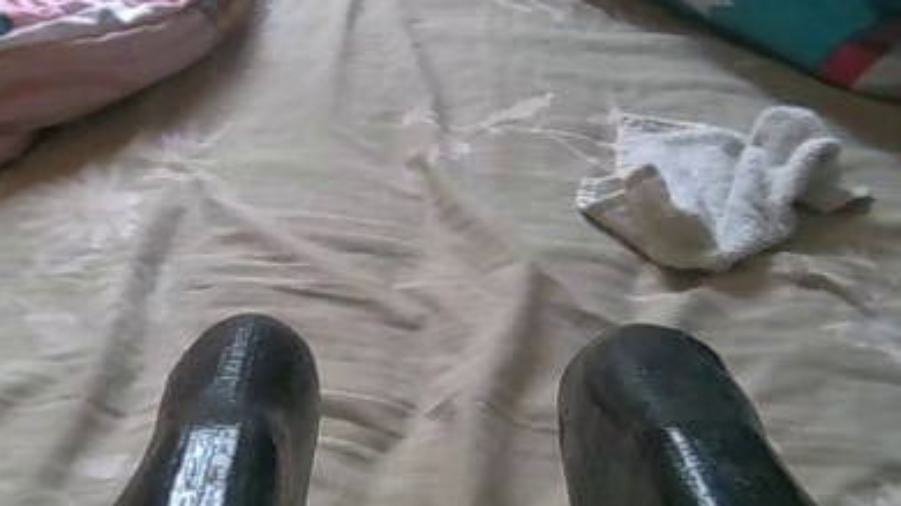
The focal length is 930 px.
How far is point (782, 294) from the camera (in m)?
0.479
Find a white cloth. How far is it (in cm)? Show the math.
Position in the image: (712, 188)
Opposite edges: (578, 198), (845, 182)
Apparent size = √((845 − 578)² + (198 − 182)²) = 267 px
True size ≈ 15.7 cm
Distance from the camera = focal length × true size / apparent size = 930 × 15.7 / 267 = 54.7 cm
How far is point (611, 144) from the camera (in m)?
0.577
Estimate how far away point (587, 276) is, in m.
0.488
